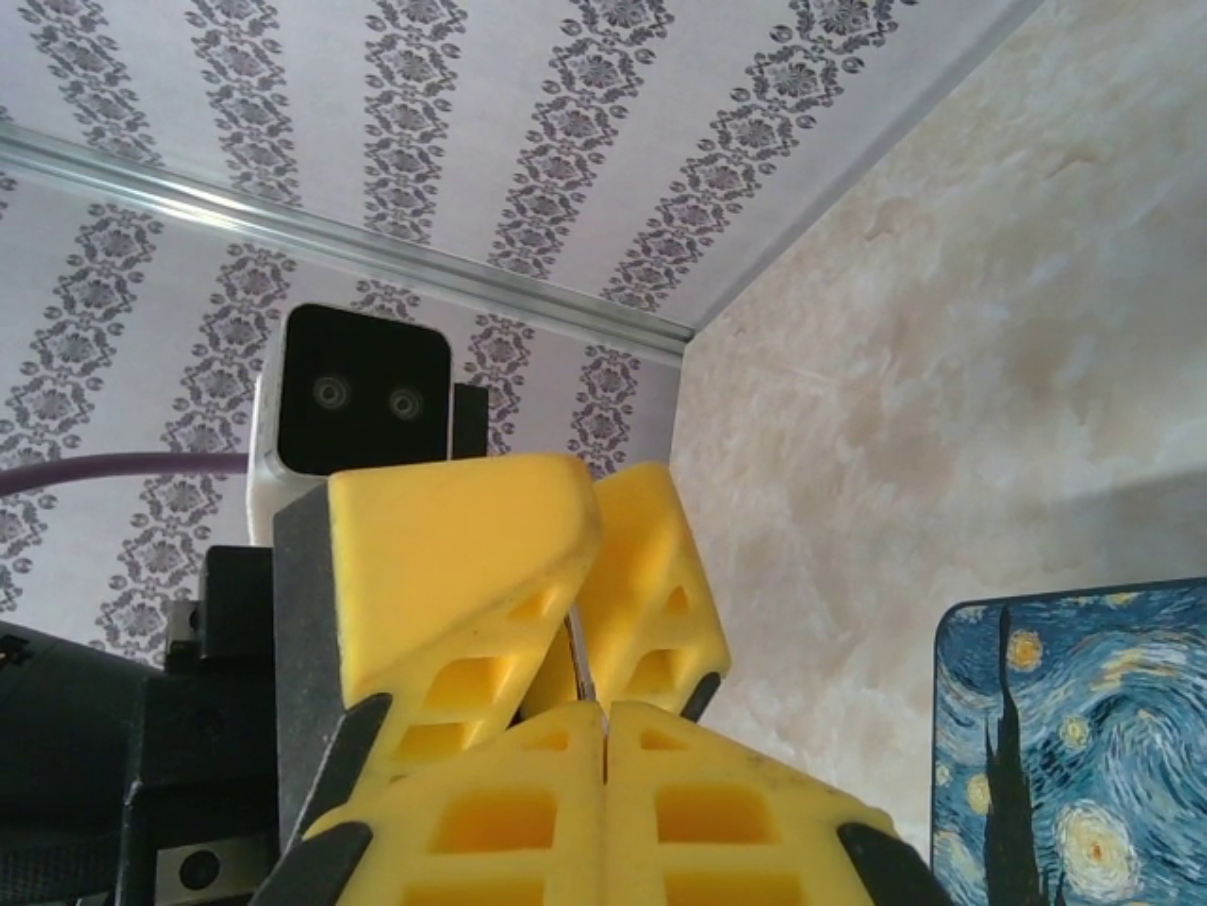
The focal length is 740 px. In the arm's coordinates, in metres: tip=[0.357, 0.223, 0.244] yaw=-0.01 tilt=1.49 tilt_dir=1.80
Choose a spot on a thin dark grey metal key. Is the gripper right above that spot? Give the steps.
Thin dark grey metal key: pixel (581, 661)
Going straight down, the gripper lands at: (608, 741)
Offset right in the image ≈ -0.016 m
Offset up in the image ≈ 0.022 m
Image right, in the arm's axes = (cos(yaw), sin(yaw)) = (cos(-0.01), sin(-0.01)) = (1.000, -0.010)
Image up, in the arm's axes = (-sin(yaw), cos(yaw)) = (0.010, 1.000)
Move = offset right × image right + offset up × image up = -0.016 × (1.000, -0.010) + 0.022 × (0.010, 1.000) = (-0.016, 0.022) m
Goal = tip + move = (0.357, 0.223) + (-0.016, 0.022) = (0.341, 0.245) m
Distance to move = √((-0.016)² + 0.022²) = 0.027 m
Lined up (within 0.02 m)? 0.027 ≥ 0.02, so no
